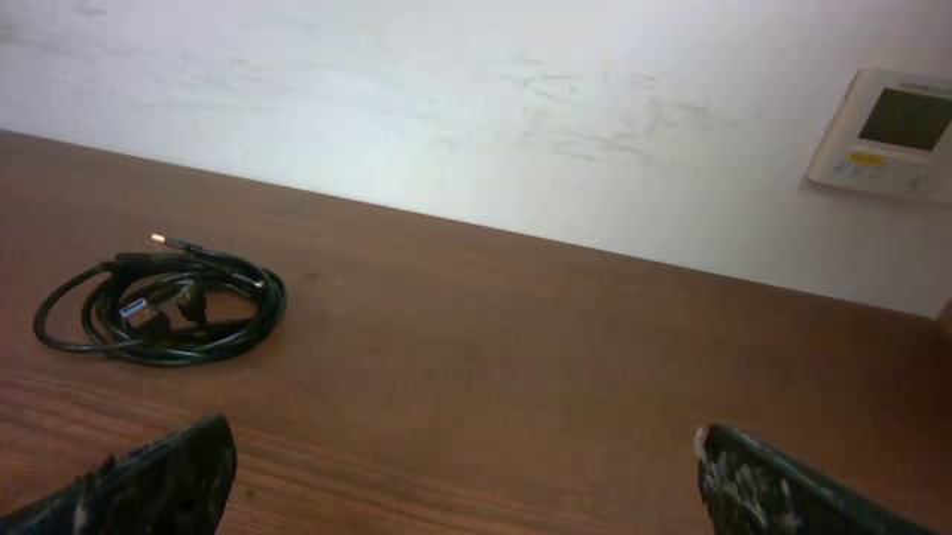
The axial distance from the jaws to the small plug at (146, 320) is 8.6 in.
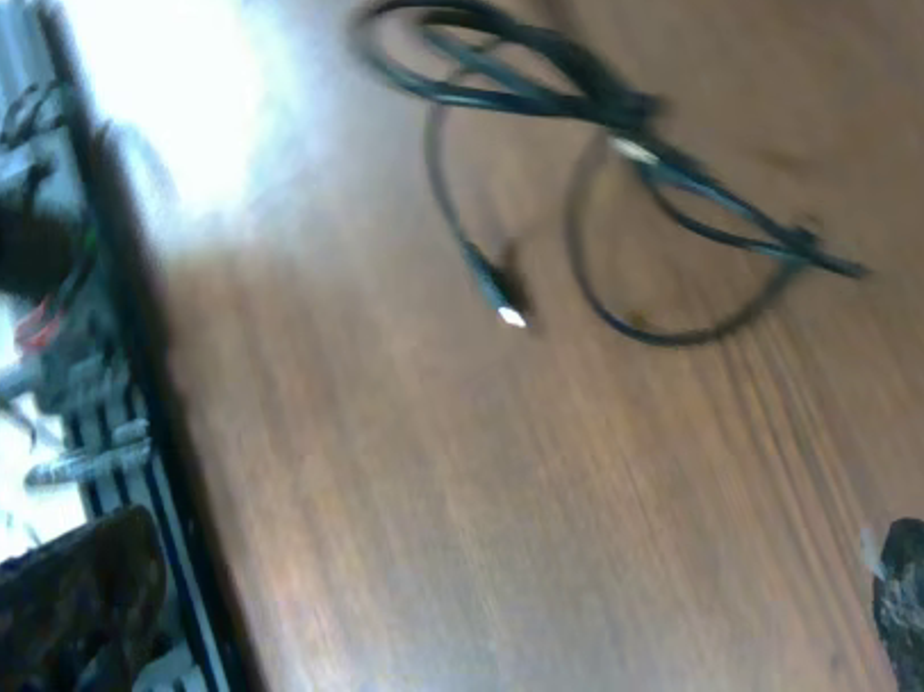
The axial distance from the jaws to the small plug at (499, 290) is 12.8 in.
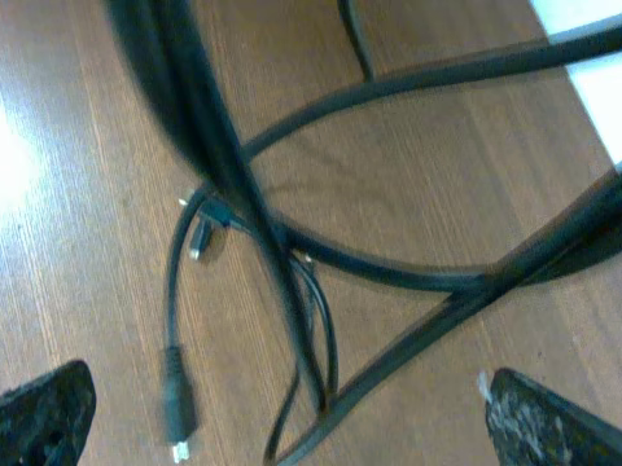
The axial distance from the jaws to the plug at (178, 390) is 7.0 in.
